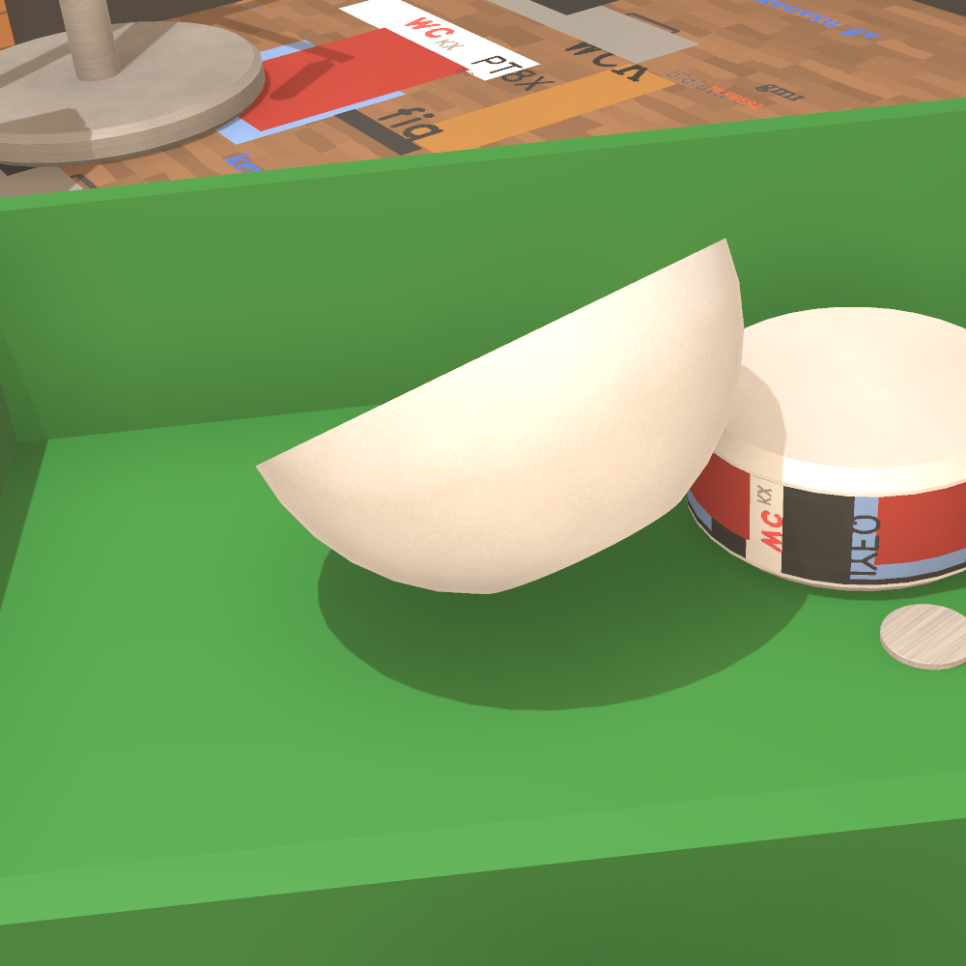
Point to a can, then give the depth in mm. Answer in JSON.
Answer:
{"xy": [843, 451], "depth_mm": 374}

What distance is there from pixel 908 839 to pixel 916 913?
0.02m

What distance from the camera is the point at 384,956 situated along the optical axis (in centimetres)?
23.6

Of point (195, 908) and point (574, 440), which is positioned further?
point (574, 440)

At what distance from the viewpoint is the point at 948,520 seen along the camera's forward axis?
0.37m

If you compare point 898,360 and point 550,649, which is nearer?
point 550,649

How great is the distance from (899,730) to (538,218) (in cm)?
17.7

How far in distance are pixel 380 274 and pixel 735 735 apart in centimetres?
17.4

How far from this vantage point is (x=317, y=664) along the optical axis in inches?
14.98

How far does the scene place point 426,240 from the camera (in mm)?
448

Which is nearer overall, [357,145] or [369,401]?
[369,401]

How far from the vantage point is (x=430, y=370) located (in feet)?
1.54

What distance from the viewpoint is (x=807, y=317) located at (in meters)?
0.43

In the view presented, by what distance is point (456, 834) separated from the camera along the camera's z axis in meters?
0.23

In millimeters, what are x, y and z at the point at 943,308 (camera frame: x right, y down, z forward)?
(133, -51, 472)

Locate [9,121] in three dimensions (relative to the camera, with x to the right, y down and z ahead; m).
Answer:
(-0.193, -0.148, 0.665)

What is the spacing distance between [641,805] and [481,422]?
0.09m

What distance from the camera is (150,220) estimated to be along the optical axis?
43.9 centimetres
